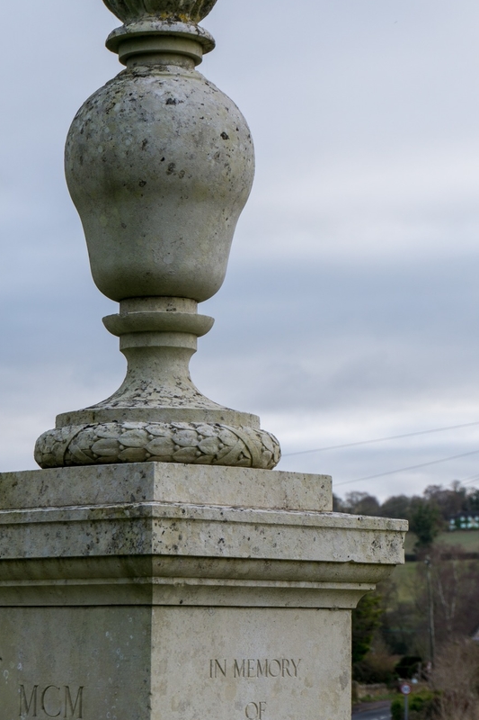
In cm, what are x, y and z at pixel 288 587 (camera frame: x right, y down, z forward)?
(12, 57, 330)

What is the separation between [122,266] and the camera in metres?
3.49

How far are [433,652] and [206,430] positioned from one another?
63821mm

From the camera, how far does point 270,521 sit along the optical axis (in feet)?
10.3

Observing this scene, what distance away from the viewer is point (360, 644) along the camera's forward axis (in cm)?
6211

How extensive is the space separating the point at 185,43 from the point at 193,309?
76cm

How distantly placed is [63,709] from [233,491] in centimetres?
68

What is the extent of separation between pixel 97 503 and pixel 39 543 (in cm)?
17

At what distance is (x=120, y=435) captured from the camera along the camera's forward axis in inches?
130

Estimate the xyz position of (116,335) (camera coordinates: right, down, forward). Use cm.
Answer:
(-34, -7, 363)

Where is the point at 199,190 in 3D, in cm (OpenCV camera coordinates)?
(-11, -45, 346)

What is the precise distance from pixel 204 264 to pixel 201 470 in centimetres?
62

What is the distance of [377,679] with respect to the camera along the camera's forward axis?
69420mm

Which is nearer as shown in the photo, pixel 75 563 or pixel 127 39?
pixel 75 563

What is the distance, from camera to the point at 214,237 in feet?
11.7

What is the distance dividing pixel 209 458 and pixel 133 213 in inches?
27.2

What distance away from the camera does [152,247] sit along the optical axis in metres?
3.47

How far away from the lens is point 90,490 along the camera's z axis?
3262mm

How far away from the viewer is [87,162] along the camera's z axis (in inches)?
137
